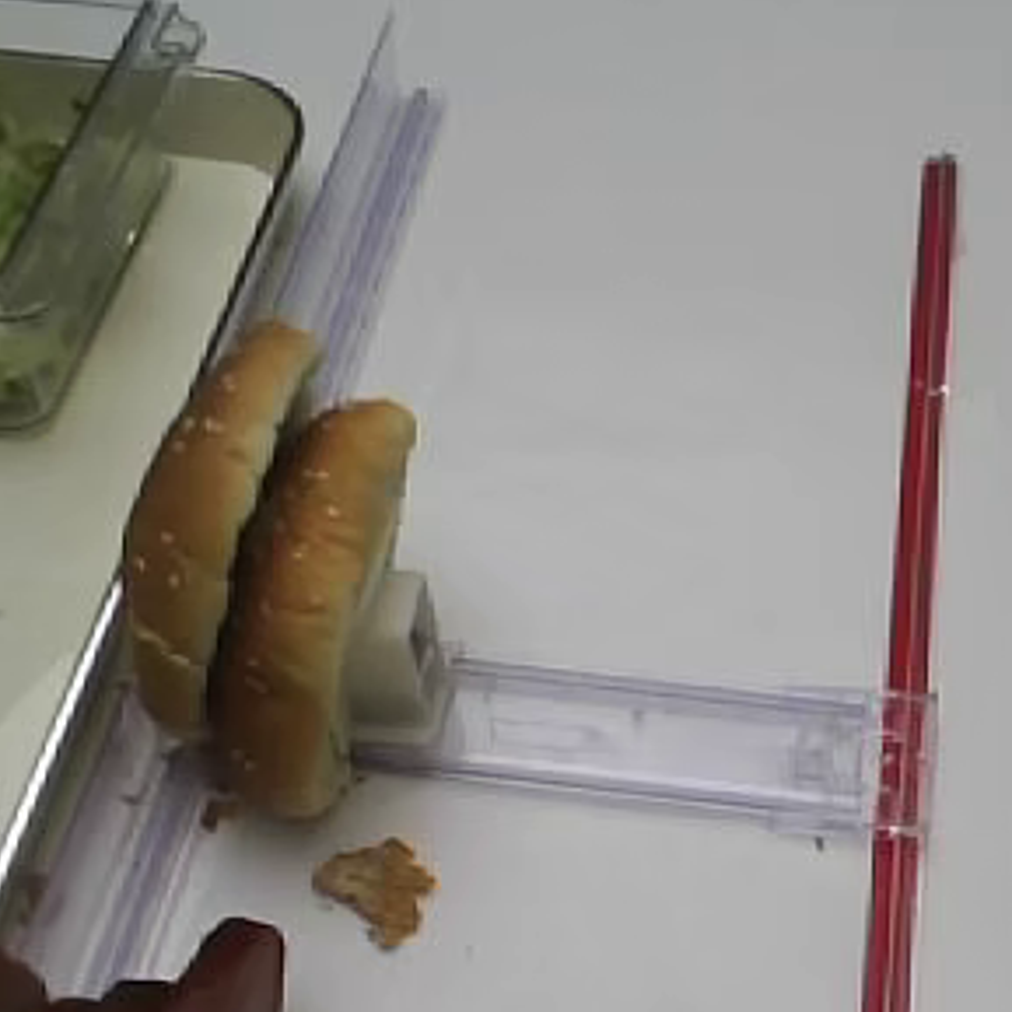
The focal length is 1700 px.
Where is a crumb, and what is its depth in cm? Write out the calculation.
Location: (383, 880)
Endpoints: (348, 855), (419, 918)
Span in pixels = sqrt((419 - 348)^2 + (918 - 855)^2) = 95 px
Actual span: about 2.2 cm
Distance from the camera = focal length * actual span / span in pixels = 1700 * 2.2 / 95 = 39.4 cm
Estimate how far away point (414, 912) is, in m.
0.375
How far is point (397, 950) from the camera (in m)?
0.370
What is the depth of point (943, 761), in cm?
40.4
